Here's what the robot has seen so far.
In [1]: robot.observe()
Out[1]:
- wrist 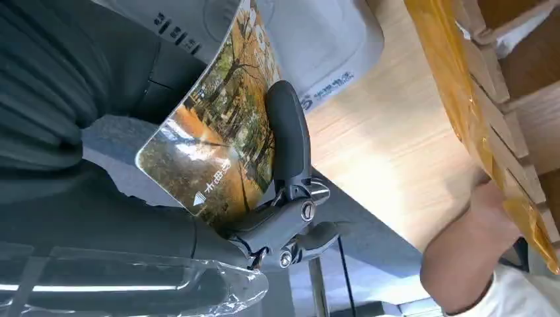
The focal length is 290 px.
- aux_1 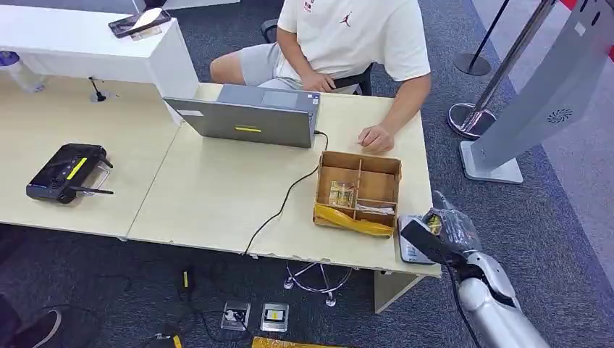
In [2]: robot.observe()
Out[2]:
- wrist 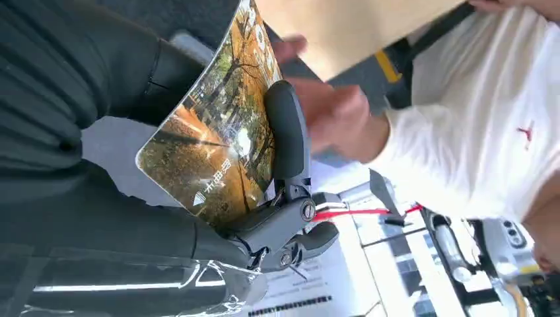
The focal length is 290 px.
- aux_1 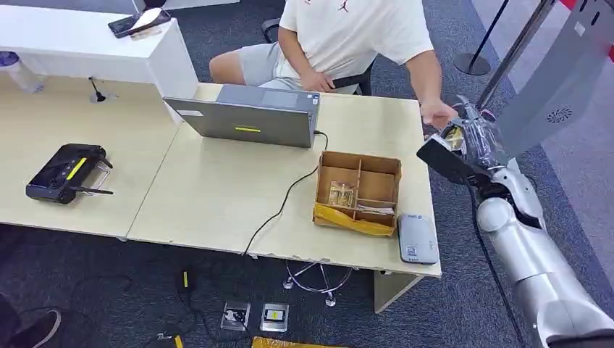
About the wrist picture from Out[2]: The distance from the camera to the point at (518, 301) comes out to 131.9 cm.
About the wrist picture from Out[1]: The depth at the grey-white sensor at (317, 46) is 14.6 cm.
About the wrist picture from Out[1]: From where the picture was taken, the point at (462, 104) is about 14.2 cm away.
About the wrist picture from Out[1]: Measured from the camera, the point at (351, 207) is 200.5 cm away.
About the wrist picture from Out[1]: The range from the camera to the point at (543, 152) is 15.6 cm.
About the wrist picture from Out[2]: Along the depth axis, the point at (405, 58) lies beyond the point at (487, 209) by 13.7 cm.
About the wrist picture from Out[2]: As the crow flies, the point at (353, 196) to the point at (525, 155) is 482.9 cm.
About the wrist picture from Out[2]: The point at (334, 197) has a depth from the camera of 531.4 cm.
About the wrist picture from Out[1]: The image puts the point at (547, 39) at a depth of 10.1 cm.
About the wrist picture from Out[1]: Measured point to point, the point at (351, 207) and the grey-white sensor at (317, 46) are 196.0 cm apart.
